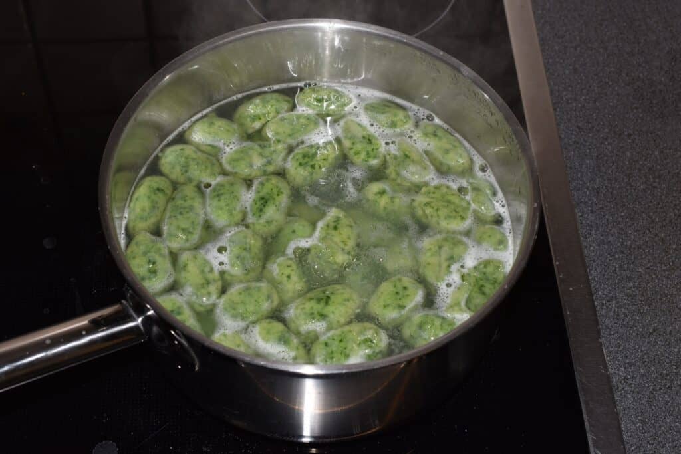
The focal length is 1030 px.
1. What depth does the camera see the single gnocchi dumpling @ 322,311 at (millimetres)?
about 548 millimetres
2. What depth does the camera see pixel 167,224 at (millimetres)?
about 582 millimetres
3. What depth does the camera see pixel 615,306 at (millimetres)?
about 679 millimetres
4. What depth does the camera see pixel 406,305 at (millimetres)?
about 557 millimetres
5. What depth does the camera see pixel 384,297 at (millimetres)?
about 560 millimetres
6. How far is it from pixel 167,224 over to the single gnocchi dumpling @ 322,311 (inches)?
about 4.1 inches
